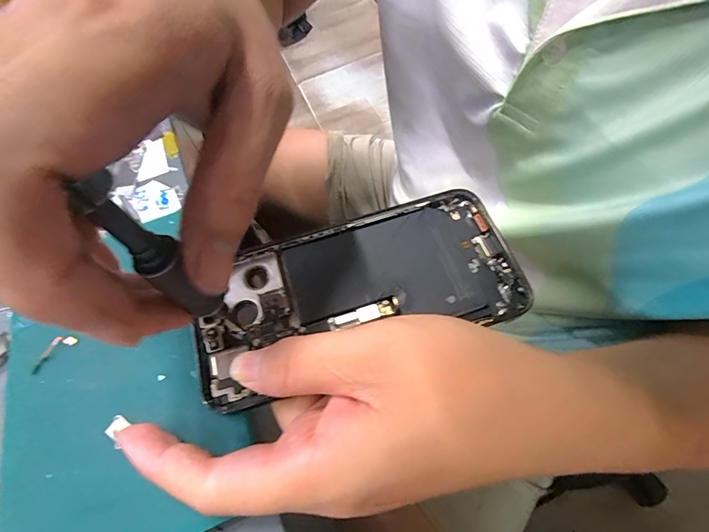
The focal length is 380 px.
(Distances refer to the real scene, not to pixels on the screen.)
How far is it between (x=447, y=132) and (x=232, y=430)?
0.266m

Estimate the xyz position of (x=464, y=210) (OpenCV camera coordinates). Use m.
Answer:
(0.061, -0.031, 0.209)

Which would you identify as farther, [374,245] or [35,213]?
[374,245]

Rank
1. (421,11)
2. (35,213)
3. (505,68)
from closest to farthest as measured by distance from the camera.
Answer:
(35,213) < (505,68) < (421,11)

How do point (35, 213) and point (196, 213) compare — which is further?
point (196, 213)

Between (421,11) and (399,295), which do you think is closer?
(399,295)

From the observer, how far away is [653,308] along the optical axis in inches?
8.95

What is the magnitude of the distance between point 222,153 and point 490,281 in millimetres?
139

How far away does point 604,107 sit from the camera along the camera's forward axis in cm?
18.6

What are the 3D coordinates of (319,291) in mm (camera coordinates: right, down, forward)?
(-18, 13, 188)

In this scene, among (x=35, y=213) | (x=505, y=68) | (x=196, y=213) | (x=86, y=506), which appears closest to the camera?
(x=35, y=213)

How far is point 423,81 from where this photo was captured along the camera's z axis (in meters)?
0.301

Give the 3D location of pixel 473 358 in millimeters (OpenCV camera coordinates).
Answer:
(42, 33, 133)

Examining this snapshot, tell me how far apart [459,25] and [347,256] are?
6.45 inches

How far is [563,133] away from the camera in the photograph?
20.9 centimetres

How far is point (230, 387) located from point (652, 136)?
223 mm

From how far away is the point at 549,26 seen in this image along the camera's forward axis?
189mm

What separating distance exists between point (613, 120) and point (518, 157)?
6.3 cm

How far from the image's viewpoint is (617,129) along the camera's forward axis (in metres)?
0.183

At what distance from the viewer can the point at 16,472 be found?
16.4cm

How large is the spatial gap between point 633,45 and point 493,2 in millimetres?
85

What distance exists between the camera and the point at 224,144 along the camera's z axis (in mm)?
121

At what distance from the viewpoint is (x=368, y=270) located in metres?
0.192
